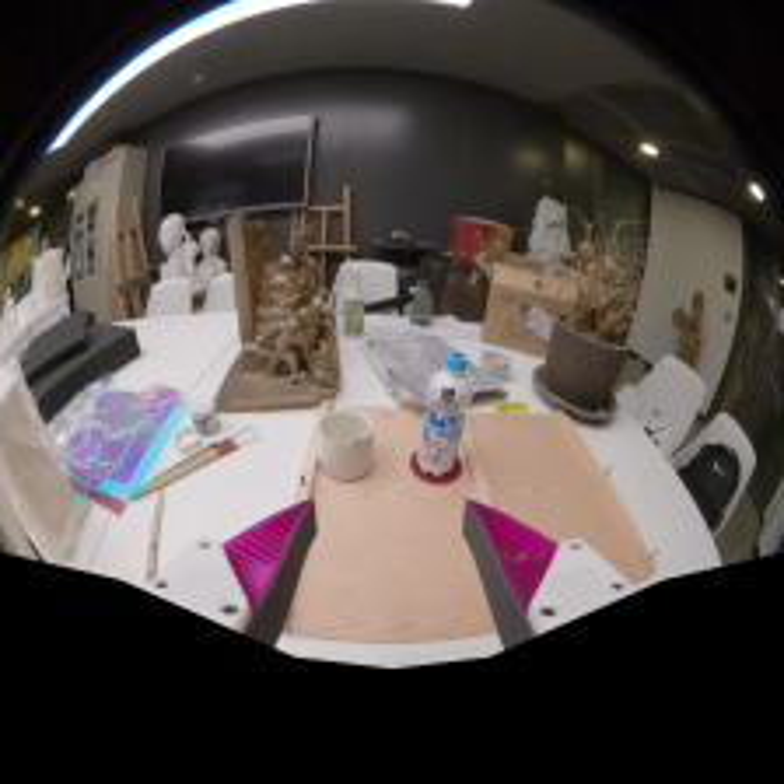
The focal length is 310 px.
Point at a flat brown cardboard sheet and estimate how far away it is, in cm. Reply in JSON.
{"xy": [421, 526], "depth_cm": 40.6}
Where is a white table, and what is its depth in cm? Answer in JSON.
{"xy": [222, 509], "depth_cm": 38.4}
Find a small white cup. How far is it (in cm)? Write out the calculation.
Pixel: (348, 446)
Edge pixels: (320, 446), (372, 446)
Size in the image = 372 − 320 = 52 px
True size ≈ 7.8 cm
Distance = focal length × true size ÷ size in the image = 310 × 7.8 ÷ 52 = 46.5 cm
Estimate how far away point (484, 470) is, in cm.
51.0
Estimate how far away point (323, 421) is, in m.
0.472
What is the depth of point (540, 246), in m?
2.036
